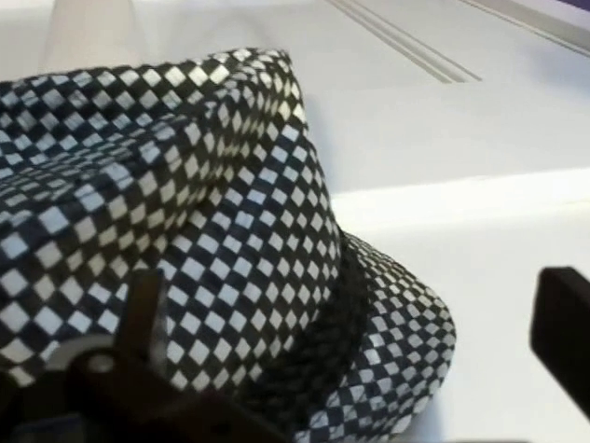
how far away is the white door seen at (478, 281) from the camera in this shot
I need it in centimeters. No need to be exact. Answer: 40
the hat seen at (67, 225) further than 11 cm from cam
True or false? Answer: True.
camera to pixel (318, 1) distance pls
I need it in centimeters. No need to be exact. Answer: 99
